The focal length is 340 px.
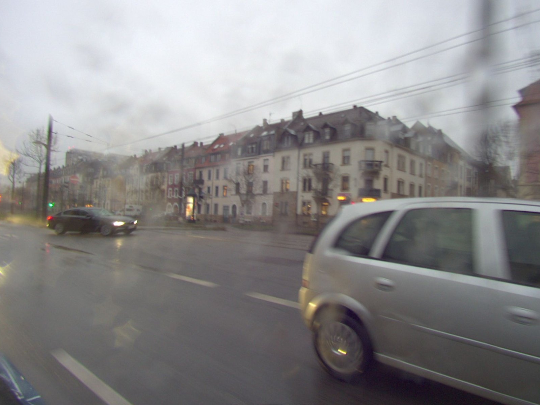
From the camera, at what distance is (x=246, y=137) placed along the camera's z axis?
64.4 metres

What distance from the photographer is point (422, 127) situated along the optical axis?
68.3m

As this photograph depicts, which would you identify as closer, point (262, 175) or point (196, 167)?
point (262, 175)

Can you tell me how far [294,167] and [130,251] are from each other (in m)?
40.5

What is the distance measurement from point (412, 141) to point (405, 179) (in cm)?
660

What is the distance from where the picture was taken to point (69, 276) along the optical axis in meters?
23.0

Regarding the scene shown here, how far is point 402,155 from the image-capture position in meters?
47.7

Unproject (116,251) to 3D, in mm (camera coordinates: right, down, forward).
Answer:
(-5337, 1668, 11808)

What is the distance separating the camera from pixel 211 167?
6584 cm

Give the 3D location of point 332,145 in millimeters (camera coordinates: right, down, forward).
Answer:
(8718, -7582, 46461)

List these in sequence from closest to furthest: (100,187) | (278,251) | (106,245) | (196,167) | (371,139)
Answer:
(278,251)
(106,245)
(100,187)
(371,139)
(196,167)

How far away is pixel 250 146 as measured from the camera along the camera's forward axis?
59048 mm

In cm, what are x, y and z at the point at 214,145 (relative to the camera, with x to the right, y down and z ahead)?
(-1217, -1212, 7346)

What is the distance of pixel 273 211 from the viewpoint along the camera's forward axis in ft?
176

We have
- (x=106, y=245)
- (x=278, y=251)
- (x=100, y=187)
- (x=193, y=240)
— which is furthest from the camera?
(x=100, y=187)

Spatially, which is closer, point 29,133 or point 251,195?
point 29,133

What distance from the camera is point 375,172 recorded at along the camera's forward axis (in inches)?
1699

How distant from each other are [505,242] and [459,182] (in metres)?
74.8

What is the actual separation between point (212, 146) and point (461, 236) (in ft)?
240

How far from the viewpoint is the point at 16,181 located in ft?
131

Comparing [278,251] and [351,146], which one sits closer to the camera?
[278,251]

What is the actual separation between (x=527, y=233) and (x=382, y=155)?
44187mm

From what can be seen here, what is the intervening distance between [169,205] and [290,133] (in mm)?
38559
